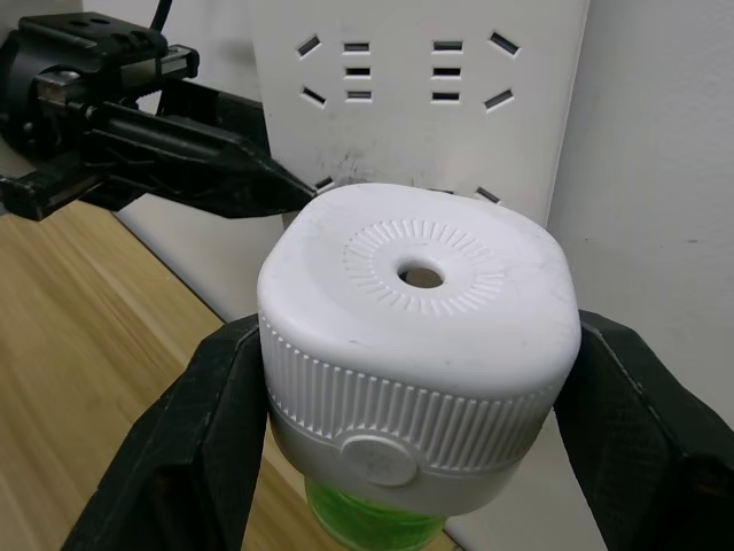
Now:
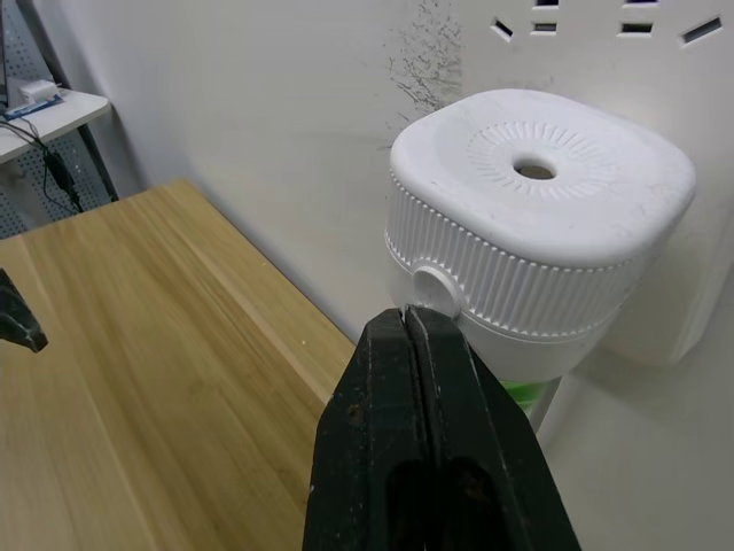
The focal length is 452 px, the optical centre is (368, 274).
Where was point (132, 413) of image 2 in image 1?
[21, 435]
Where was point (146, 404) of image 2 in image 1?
[37, 424]
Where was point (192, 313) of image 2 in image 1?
[90, 330]
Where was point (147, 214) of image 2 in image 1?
[43, 227]
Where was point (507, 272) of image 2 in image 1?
moved
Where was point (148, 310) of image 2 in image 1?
[42, 328]
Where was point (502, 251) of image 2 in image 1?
moved
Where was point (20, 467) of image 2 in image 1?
out of view
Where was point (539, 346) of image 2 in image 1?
moved
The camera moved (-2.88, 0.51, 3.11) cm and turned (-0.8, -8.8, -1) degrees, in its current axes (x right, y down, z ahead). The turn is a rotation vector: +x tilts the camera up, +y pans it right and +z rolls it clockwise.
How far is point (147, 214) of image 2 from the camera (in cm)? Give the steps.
In image 1: (43, 227)
Lens distortion: small
Without the rotation = (43, 227) rotated by (0.8, 8.8, 1) degrees = (139, 220)
Disparity in x = 139 − 147 = -8 px, too small to triangulate
Depth ≈ 57.1 cm
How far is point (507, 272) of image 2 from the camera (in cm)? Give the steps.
In image 1: it moved, so can't triangulate
Depth ≈ 8.0 cm
